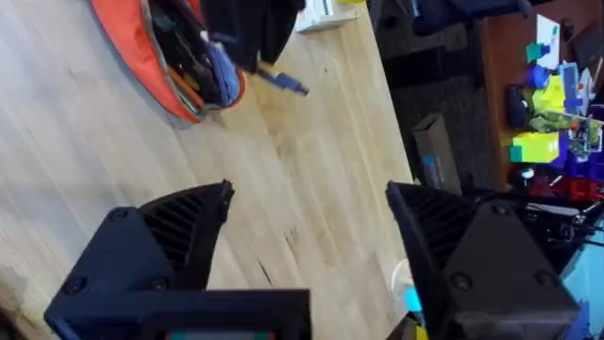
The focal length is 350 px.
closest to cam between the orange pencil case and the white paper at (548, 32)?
the orange pencil case
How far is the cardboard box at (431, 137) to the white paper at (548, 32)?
88.3 cm
